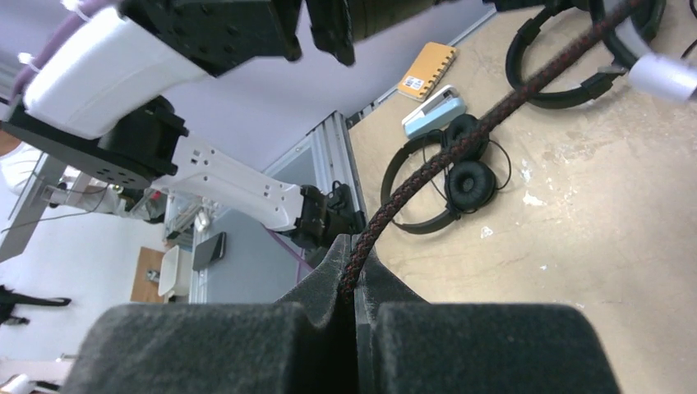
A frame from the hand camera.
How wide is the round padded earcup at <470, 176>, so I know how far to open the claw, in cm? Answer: Maybe 6.2 centimeters.
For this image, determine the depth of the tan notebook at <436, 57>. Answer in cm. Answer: Estimated at 63.7 centimeters.
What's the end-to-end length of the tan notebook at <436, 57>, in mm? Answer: Roughly 108 millimeters at its longest.
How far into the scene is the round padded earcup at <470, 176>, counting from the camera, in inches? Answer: About 19.1 inches from the camera.
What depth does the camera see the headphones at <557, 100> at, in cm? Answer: 44.4 centimeters or so.
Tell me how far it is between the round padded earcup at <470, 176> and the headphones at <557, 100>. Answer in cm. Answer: Close to 14.0 centimeters.
